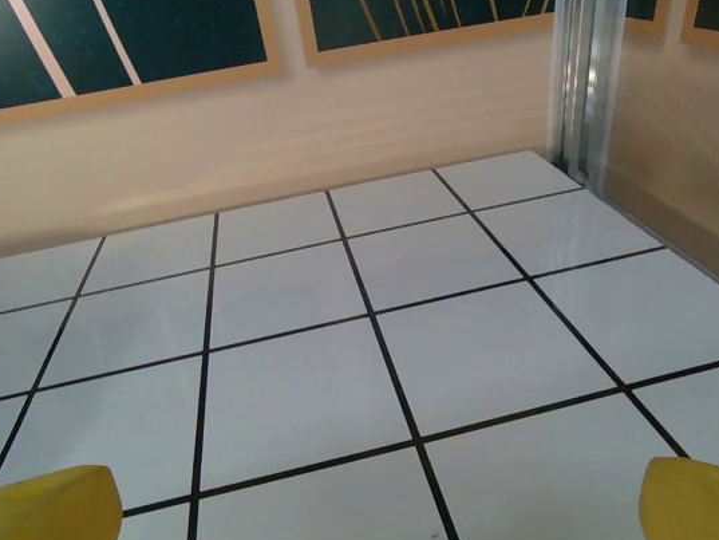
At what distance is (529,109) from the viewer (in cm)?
50.1

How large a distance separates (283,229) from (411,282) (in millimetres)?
136

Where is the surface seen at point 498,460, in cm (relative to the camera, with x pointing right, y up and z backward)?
(5.9, -8.0, -21.8)

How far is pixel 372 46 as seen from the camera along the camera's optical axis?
45.5 cm

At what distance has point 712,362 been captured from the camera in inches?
9.76

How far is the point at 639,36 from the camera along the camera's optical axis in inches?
16.65

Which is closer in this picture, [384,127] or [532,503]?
[532,503]

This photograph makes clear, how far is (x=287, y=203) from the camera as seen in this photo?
473 millimetres

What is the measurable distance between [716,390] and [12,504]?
266 mm

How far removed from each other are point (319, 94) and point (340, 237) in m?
0.142

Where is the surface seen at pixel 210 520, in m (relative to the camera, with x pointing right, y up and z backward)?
(-0.061, -0.103, -0.212)

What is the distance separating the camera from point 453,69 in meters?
0.474

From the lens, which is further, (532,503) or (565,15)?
(565,15)

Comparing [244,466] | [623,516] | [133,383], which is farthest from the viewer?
[133,383]

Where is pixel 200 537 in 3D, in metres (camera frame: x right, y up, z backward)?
(-0.064, -0.107, -0.206)

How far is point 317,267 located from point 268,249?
5.3 centimetres

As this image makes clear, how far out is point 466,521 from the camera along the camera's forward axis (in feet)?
0.646

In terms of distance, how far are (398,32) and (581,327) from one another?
30.0 centimetres

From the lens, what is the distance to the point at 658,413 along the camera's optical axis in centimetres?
22.7

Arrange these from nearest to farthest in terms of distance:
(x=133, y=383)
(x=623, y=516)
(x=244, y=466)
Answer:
(x=623, y=516), (x=244, y=466), (x=133, y=383)

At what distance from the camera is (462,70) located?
476 millimetres

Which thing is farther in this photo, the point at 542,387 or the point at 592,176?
the point at 592,176

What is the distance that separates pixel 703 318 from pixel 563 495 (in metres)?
0.141
